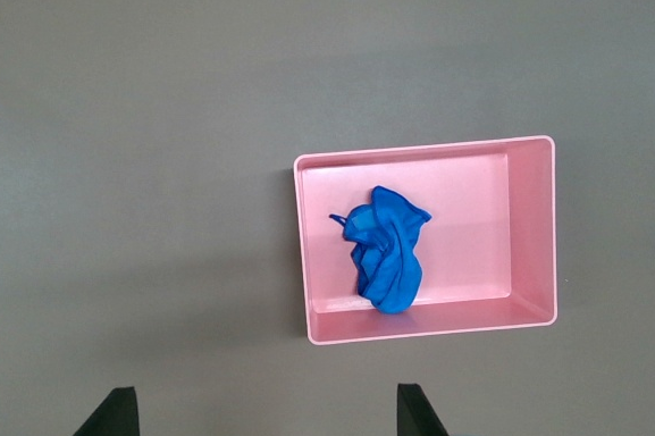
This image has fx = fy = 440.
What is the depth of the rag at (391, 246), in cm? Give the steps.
True span ≈ 16.8 cm
Edge pixels: (371, 191), (411, 302)
Span in pixels = √((411 - 371)² + (302 - 191)²) = 118 px
Distance from the camera = focal length · true span / span in pixels = 440 · 16.8 / 118 = 62.6 cm
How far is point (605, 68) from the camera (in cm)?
61.2
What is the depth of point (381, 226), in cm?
62.0
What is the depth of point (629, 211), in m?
0.64
